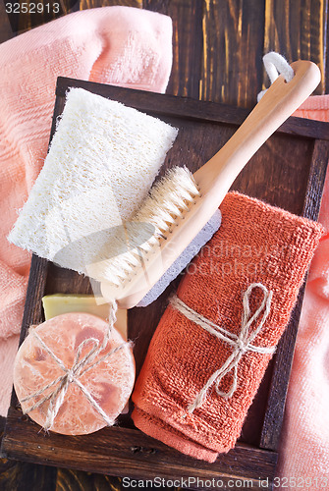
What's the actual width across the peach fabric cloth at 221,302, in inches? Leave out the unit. 2.7
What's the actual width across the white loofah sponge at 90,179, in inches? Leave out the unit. 2.5
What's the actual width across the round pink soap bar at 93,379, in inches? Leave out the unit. 2.9
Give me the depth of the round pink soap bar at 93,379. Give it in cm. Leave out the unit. 41.8
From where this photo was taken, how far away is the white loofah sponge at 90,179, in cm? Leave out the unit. 42.3
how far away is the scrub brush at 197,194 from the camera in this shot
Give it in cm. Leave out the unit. 41.6
